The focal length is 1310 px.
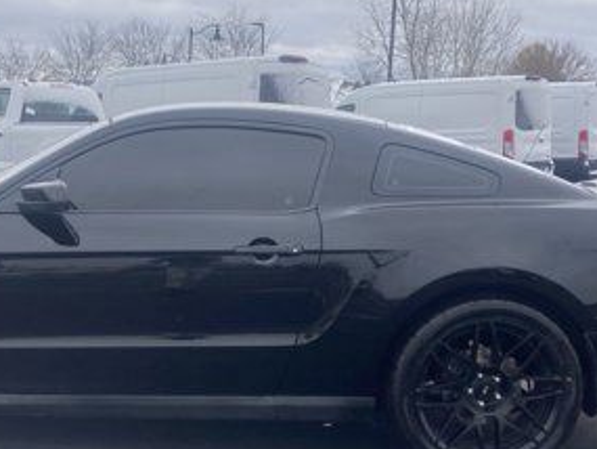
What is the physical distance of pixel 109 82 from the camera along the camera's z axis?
23010 mm

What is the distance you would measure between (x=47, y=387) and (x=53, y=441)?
1.56 feet

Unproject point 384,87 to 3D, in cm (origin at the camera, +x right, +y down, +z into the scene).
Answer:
(152, -245, 2395)

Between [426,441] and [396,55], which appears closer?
[426,441]

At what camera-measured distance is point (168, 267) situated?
5334mm

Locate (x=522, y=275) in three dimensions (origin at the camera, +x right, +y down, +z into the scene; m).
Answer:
(0.91, 0.21, 5.43)

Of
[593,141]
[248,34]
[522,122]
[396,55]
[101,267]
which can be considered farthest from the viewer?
[248,34]

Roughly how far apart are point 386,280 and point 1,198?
5.38 feet

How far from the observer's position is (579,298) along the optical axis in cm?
547

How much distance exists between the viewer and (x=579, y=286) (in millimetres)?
5467

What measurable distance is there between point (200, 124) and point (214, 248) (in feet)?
1.88

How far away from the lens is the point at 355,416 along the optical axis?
18.0 feet

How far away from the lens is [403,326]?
17.8 feet

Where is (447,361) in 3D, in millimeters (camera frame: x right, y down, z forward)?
(610, 566, 5440)

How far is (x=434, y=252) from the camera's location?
17.7 ft

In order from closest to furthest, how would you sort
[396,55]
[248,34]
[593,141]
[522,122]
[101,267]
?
[101,267], [522,122], [593,141], [396,55], [248,34]

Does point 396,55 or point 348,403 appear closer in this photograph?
point 348,403

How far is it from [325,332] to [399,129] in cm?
99

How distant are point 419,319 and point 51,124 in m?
14.6

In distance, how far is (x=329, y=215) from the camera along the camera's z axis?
5.45 meters

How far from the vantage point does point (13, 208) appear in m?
5.41

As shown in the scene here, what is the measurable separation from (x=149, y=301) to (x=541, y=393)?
1.65 meters

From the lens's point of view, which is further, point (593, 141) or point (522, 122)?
point (593, 141)
